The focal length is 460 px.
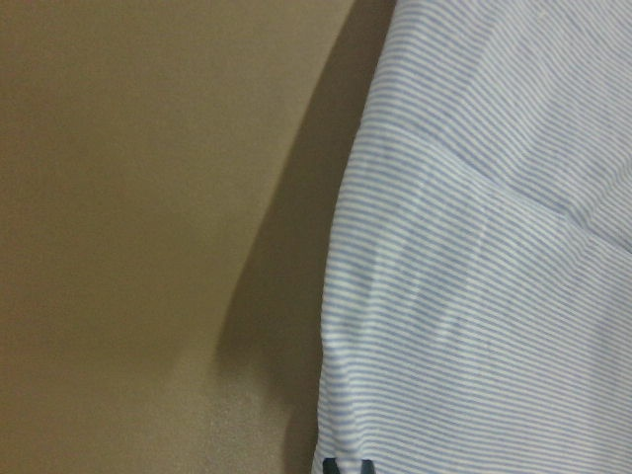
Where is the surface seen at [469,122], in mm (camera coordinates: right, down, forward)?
(60, -46, 181)

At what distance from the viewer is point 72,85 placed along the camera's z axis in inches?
5.15

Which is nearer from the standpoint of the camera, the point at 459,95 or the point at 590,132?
the point at 459,95

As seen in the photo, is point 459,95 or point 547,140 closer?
point 459,95

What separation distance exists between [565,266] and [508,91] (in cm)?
8.7

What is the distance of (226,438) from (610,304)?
0.650ft

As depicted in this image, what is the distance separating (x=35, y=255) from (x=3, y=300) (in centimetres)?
1.5

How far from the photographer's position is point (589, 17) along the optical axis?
0.21 metres

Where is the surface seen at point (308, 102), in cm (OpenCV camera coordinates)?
(-0.3, -4.8, 16.0)

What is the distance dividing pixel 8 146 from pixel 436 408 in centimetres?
18.0

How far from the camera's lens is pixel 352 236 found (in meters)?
0.16

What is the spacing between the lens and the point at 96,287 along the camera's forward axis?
0.14 m

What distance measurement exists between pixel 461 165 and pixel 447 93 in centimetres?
2.8

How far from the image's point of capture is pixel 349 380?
0.17m

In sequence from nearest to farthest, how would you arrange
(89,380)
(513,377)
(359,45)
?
1. (89,380)
2. (359,45)
3. (513,377)

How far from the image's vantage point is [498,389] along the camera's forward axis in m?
0.21

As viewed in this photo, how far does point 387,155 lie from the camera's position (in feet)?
0.54

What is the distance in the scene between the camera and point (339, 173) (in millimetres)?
168

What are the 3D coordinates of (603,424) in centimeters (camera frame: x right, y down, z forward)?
(15.3, 9.8, 24.3)

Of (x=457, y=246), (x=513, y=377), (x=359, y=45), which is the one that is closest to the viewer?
(x=359, y=45)

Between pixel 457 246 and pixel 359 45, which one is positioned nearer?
pixel 359 45

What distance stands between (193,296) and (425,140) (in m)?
0.10

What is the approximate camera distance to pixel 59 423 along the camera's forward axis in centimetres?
14.0
